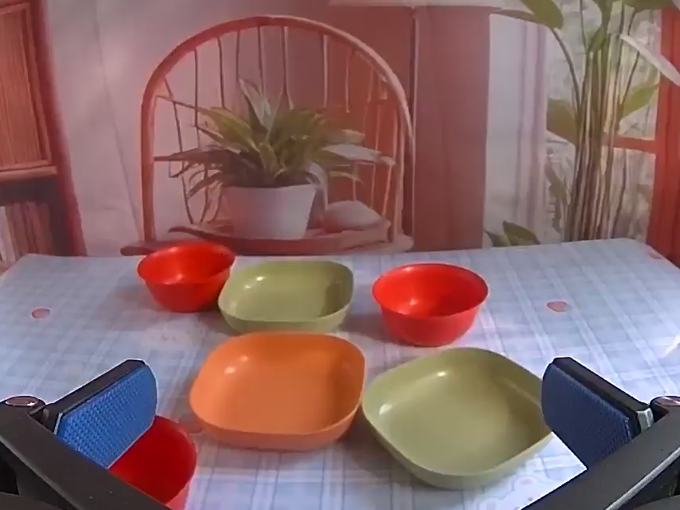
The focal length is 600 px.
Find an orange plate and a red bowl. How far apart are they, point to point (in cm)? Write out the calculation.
Orange plate: pixel (276, 391), depth ~ 53.8 cm
Red bowl: pixel (409, 290), depth ~ 65.5 cm
Difference in the image plane ~ 15.6 cm
Depth difference = 65.5 - 53.8 = 11.7 cm
Distance = sqrt(difference in the image plane**2 + depth difference**2) = sqrt(15.6**2 + 11.7**2) = 19.5 cm
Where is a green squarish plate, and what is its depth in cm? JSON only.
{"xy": [457, 413], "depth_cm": 49.4}
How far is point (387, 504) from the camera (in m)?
0.41
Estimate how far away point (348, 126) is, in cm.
87.9
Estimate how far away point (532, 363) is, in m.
0.56
